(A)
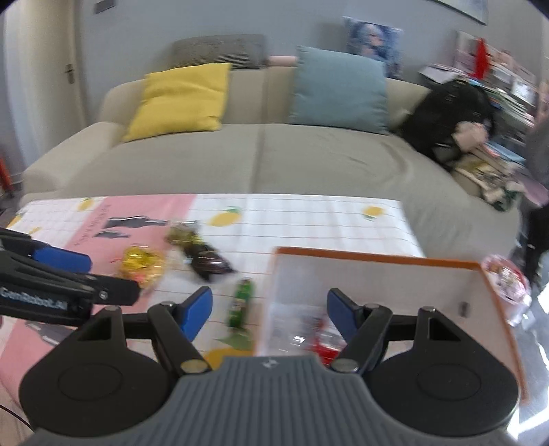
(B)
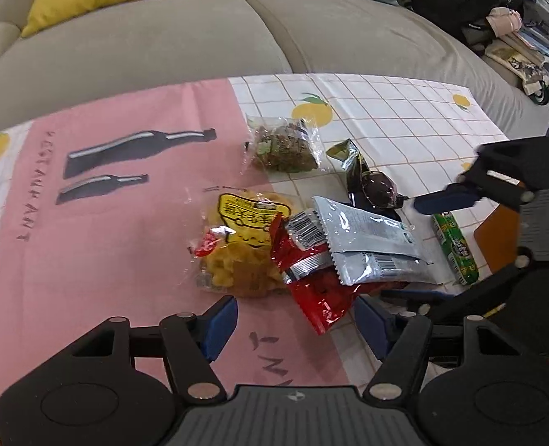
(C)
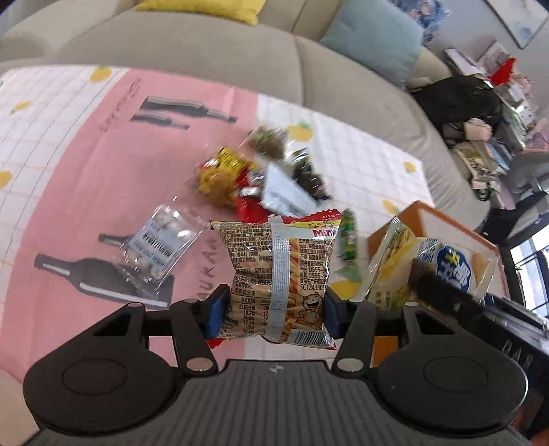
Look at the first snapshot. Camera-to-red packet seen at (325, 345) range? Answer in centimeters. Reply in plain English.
Along the camera's viewing axis, the red packet seen at (325, 345) is 25.5 centimetres out.

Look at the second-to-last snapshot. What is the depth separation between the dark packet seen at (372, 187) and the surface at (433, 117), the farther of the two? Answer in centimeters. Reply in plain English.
The depth gap between the dark packet seen at (372, 187) and the farther surface at (433, 117) is 14.8 centimetres.

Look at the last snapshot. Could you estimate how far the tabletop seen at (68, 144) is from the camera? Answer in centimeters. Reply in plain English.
From the lens, the tabletop seen at (68, 144) is about 26.9 centimetres away.

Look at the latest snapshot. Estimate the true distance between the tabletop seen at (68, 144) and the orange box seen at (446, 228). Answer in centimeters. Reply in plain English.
Measured in 3D, the distance from the tabletop seen at (68, 144) to the orange box seen at (446, 228) is 59.5 centimetres.

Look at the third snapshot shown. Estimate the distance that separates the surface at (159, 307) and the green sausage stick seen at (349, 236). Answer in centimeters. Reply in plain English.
The green sausage stick seen at (349, 236) lies at a distance from the surface at (159, 307) of about 26.5 centimetres.

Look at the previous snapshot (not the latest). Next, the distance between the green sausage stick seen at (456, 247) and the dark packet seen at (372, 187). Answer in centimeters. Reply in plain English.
The distance from the green sausage stick seen at (456, 247) to the dark packet seen at (372, 187) is 9.7 centimetres.

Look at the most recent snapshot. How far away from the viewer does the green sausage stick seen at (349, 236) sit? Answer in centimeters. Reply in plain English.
The green sausage stick seen at (349, 236) lies at roughly 35.6 centimetres from the camera.

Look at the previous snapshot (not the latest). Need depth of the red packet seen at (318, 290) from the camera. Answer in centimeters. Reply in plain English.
Seen from the camera, the red packet seen at (318, 290) lies at a depth of 17.9 centimetres.

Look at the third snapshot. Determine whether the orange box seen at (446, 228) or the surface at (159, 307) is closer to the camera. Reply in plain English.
From the camera's viewpoint, the closer of the orange box seen at (446, 228) and the surface at (159, 307) is the surface at (159, 307).

